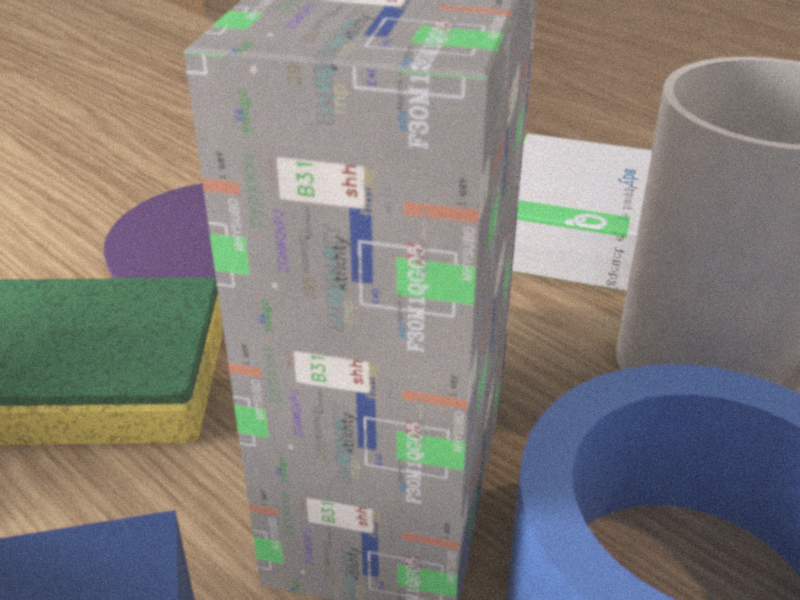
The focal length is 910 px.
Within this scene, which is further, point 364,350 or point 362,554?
point 362,554

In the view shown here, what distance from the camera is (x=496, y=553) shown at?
28.0 centimetres

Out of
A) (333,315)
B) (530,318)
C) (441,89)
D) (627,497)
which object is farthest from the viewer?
(530,318)

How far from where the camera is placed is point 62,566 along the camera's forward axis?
0.214m

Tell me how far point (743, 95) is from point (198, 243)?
238 millimetres

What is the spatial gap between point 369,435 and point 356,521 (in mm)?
33

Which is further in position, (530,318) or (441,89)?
(530,318)

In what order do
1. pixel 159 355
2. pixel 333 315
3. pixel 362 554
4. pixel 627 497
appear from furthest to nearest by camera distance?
pixel 159 355, pixel 627 497, pixel 362 554, pixel 333 315

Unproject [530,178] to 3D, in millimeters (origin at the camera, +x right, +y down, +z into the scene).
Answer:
(59, -55, 412)

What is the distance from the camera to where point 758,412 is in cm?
26.3

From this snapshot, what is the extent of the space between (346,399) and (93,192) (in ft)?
0.964

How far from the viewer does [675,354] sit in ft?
1.041

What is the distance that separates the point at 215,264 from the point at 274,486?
0.230 ft

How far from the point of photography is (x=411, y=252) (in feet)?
0.618

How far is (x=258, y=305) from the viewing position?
8.12 inches

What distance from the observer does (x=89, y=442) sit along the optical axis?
31.4cm

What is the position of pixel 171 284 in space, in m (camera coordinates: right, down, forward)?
(-0.088, -0.006, 0.352)

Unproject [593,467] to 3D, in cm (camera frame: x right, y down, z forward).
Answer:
(5.8, 5.0, 27.1)

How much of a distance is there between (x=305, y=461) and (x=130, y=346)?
0.380 feet

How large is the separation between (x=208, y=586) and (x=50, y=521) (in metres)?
0.060

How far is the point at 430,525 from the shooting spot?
23.7 centimetres

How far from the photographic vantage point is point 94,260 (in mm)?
411
